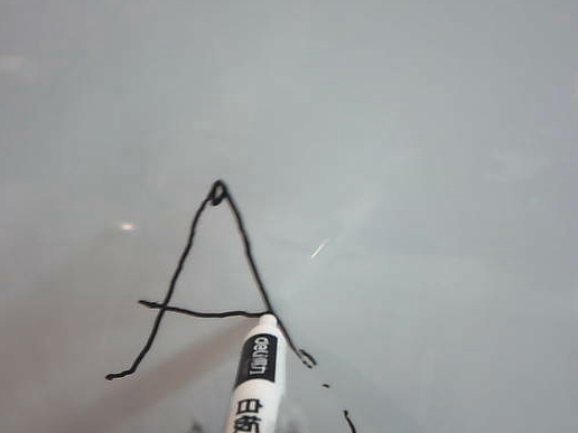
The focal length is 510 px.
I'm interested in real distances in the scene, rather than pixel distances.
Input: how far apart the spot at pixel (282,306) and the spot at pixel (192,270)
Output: Estimated: 38 millimetres.
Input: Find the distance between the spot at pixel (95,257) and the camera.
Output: Approximately 202 millimetres.
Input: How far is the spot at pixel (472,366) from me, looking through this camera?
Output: Maybe 181 millimetres.
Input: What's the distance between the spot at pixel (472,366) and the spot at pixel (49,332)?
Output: My estimate is 173 millimetres.
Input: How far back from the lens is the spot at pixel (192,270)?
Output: 195 millimetres, roughly.
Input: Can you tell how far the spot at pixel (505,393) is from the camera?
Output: Looks like 181 millimetres.
